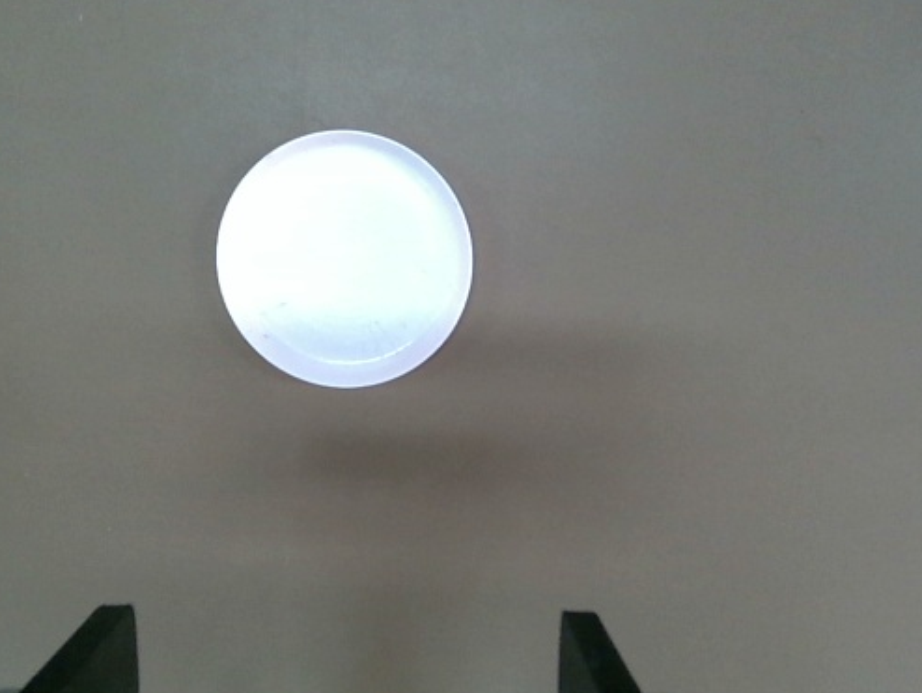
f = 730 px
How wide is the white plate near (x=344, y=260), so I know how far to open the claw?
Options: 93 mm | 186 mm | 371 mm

186 mm

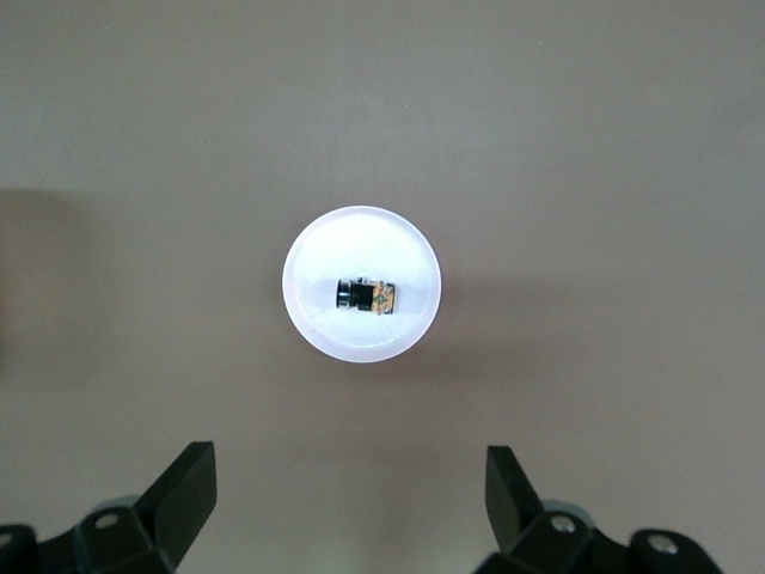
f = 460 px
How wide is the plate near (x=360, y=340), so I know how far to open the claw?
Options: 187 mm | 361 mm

187 mm

